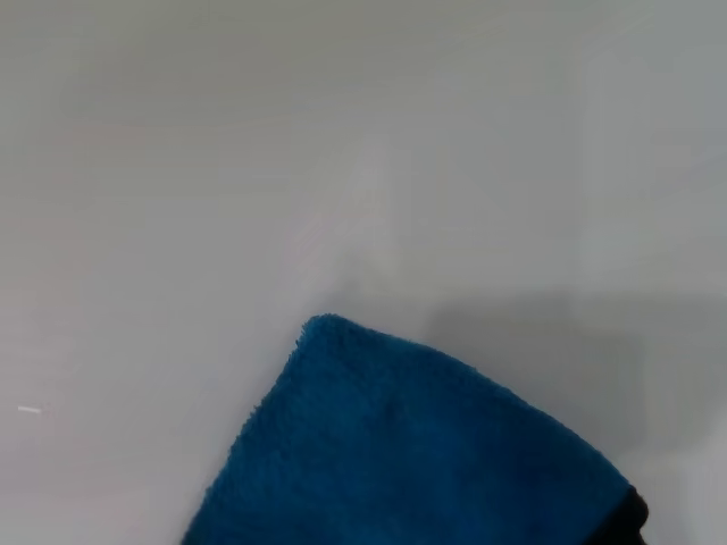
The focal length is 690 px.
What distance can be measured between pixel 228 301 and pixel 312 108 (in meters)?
0.063

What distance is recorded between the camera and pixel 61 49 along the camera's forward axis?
0.638ft

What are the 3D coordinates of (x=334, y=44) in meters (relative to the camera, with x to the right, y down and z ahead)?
(-0.011, -0.069, 0.208)

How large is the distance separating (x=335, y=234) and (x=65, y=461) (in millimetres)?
97

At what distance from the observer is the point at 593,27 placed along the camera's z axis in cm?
22.6

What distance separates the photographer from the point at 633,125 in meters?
0.227

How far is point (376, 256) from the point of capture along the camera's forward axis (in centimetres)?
20.6

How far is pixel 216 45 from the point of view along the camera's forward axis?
0.663 ft

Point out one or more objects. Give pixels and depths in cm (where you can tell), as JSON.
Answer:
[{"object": "rag", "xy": [422, 454]}, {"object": "bare table", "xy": [227, 170], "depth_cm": 20.1}]

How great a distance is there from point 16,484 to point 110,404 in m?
0.032

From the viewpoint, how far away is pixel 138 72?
0.650 ft

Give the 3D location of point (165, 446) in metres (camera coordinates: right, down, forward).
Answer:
(-0.057, 0.048, 0.193)

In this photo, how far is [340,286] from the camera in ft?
0.668

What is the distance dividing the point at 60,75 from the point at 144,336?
0.077 meters

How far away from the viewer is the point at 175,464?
0.194 meters
